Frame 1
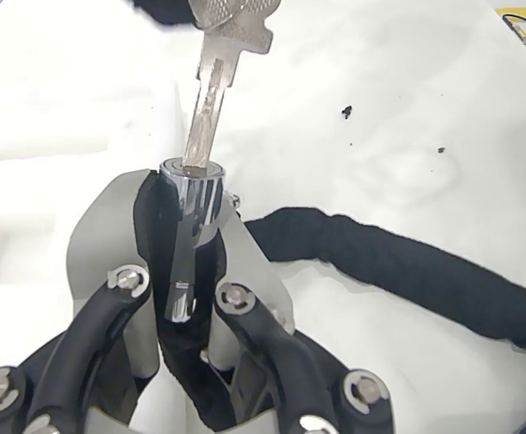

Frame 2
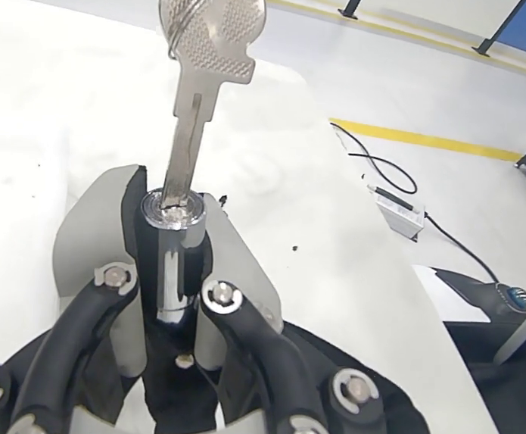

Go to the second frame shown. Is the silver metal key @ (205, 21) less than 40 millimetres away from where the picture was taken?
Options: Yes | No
No
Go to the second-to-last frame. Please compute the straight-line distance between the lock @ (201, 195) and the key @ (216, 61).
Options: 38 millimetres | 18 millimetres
38 millimetres
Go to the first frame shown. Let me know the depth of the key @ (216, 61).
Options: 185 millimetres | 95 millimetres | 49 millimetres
95 millimetres
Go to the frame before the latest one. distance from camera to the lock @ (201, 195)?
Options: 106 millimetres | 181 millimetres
106 millimetres
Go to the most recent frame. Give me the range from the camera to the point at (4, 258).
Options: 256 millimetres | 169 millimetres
169 millimetres
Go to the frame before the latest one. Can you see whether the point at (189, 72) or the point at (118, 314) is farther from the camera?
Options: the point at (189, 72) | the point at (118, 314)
the point at (189, 72)
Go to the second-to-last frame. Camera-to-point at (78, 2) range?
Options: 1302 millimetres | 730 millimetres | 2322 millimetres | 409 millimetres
409 millimetres
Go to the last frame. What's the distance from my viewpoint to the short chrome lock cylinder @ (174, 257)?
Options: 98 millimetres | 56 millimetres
98 millimetres
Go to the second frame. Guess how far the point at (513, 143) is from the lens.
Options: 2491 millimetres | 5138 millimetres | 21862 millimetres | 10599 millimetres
2491 millimetres
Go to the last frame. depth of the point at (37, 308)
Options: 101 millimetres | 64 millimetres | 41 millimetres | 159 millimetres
159 millimetres
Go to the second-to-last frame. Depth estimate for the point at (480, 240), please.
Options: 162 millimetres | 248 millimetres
248 millimetres
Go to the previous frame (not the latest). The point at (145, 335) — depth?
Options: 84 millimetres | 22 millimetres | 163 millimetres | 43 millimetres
84 millimetres
